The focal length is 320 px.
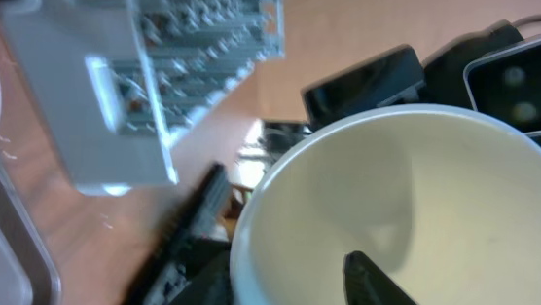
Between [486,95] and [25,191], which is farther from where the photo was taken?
[25,191]

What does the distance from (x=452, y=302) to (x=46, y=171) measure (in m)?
0.304

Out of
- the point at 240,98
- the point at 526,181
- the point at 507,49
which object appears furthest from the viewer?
the point at 240,98

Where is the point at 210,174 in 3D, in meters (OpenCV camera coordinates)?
(-0.112, 0.042, 0.603)

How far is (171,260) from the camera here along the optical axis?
0.437 m

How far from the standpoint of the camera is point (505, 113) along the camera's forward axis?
0.492 ft

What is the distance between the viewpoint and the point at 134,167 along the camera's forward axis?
277mm

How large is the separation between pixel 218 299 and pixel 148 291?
0.377 meters

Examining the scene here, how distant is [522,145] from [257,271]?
9.0 cm

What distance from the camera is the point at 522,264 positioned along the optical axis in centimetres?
10.4

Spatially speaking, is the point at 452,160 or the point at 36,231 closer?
the point at 452,160

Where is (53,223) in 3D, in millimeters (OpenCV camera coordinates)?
(-187, 61, 281)

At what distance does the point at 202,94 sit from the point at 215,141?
7.90 inches

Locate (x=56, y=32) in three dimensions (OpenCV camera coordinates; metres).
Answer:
(-0.149, -0.084, 0.230)

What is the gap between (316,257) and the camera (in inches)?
4.71

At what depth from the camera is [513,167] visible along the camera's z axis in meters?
0.094

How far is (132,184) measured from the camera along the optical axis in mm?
288

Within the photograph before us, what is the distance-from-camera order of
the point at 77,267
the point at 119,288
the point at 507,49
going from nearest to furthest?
1. the point at 507,49
2. the point at 77,267
3. the point at 119,288

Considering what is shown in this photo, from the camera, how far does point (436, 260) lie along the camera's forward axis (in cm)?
11.7

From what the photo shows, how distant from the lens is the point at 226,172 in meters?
0.643

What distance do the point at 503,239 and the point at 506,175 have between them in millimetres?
26

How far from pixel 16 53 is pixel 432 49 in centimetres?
78.4
